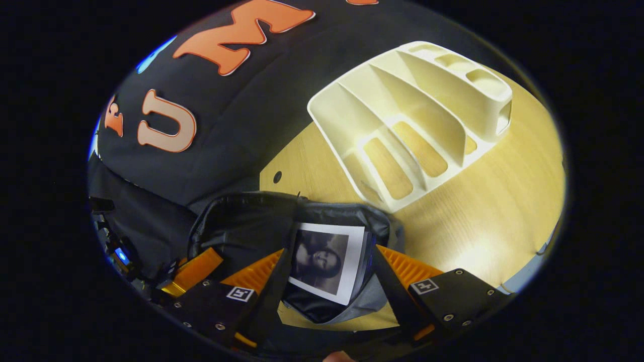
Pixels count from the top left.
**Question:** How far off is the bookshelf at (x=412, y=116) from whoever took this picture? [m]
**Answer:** 0.292

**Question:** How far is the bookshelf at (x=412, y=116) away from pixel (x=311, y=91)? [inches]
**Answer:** 13.7

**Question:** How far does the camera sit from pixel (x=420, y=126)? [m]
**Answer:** 0.277

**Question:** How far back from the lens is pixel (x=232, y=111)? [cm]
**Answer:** 42.5

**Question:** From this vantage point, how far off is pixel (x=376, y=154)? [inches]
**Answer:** 13.3

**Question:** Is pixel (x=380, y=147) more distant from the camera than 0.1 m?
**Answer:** Yes.

